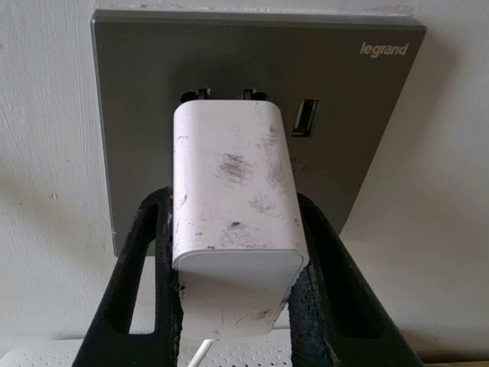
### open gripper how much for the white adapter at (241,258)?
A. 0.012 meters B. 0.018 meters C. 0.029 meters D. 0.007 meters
C

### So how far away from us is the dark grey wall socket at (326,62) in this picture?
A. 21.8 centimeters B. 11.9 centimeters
B

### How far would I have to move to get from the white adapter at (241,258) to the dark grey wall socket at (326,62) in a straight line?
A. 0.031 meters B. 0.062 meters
B

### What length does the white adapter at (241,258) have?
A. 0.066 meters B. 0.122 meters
A

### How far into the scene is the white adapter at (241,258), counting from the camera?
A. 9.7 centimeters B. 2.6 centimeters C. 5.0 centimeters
A

